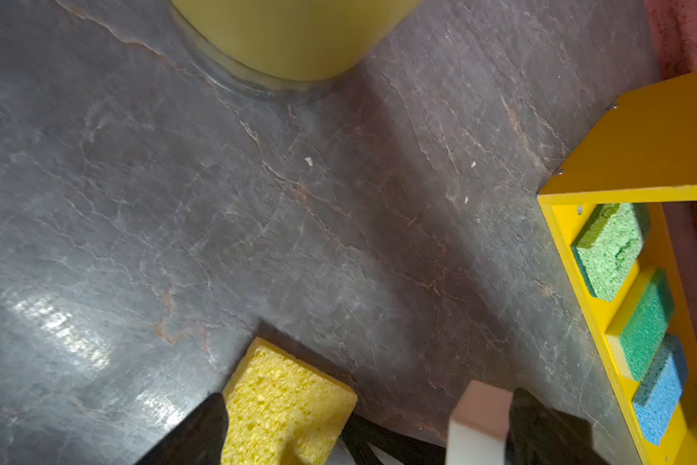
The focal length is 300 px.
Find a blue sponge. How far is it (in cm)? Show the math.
Pixel: (658, 394)
Edges: (642, 432), (681, 344)
Size in the image = sqrt((681 - 642)^2 + (432 - 344)^2) = 96 px
Physical size ≈ 12.6 cm
Depth = focal length * physical size / size in the image = 300 * 12.6 / 96 = 39.4 cm
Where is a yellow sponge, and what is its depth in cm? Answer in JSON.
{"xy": [289, 406], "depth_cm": 17.7}
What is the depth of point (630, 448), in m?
0.423
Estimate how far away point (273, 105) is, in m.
0.180
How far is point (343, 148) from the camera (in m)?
0.203
